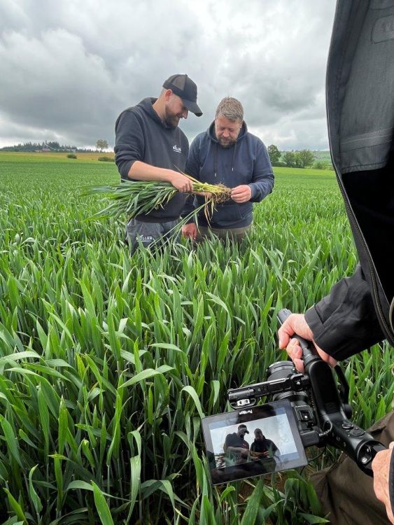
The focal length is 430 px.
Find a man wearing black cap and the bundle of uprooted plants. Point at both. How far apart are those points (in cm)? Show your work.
Man wearing black cap: at (157, 152), depth: about 213.3 cm
Bundle of uprooted plants: at (156, 197), depth: about 202.8 cm
Difference across the image: about 23.9 cm
Depth difference = 213.3 - 202.8 = 10.5 cm
Total distance = sqrt(difference across the image^2 + depth difference^2) = sqrt(23.9^2 + 10.5^2) = 26.1 cm
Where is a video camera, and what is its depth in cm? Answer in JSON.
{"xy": [286, 421], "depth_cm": 76.9}
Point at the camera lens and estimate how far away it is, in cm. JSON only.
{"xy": [282, 374], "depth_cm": 84.1}
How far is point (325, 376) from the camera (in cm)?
79.7
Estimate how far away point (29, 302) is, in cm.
134.0
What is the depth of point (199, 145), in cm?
240.9
